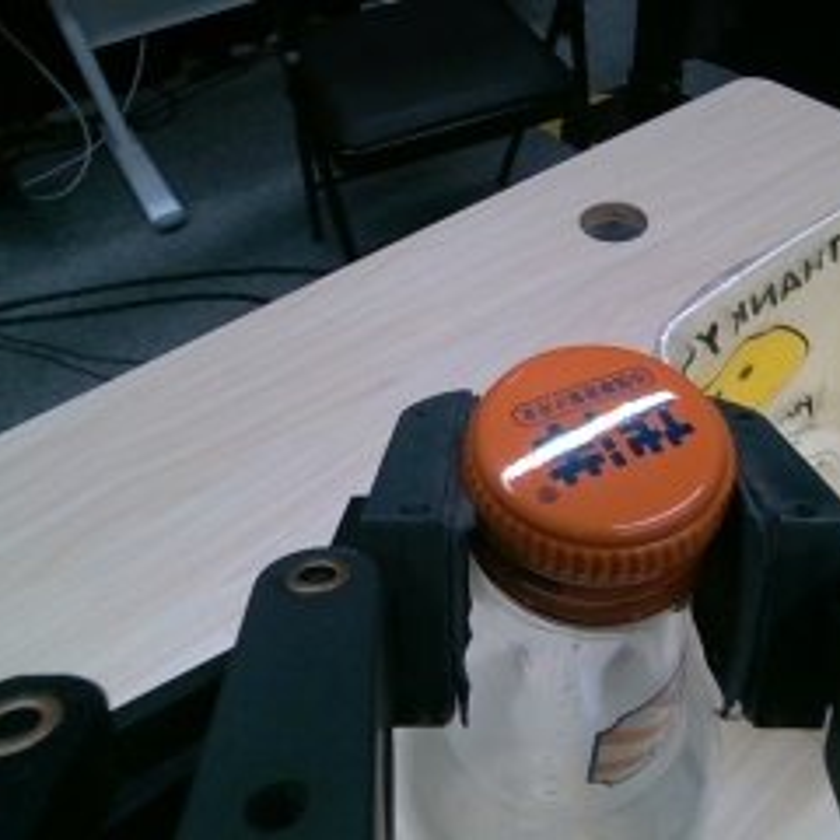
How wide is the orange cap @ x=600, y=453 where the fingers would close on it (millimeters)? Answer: about 29 millimeters
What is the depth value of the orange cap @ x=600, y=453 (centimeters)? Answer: about 8.4 centimeters
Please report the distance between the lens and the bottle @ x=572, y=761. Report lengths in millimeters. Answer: about 96 millimeters
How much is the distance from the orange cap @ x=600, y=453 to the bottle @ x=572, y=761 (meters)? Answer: about 0.041 meters
